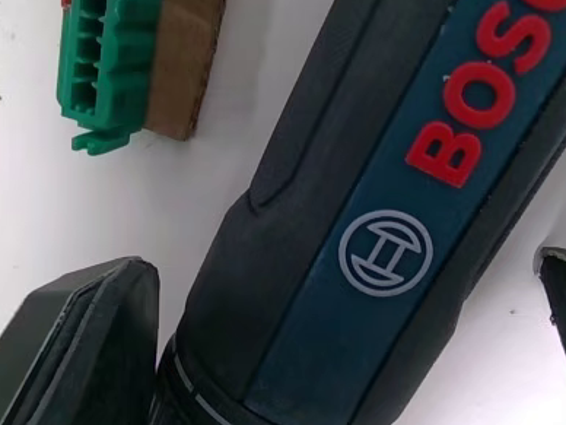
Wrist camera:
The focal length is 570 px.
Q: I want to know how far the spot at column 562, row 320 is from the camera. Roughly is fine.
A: Around 9 cm.
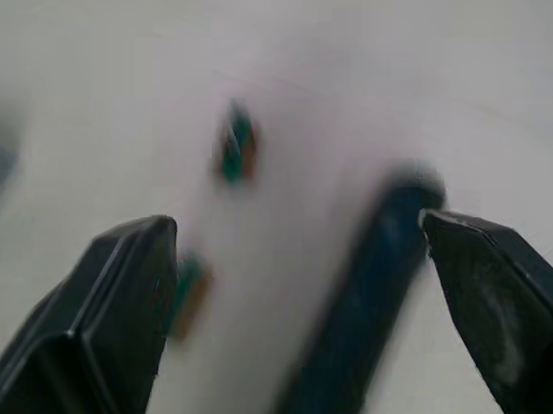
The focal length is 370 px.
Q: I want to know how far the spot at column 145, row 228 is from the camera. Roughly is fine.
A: Around 8 cm.
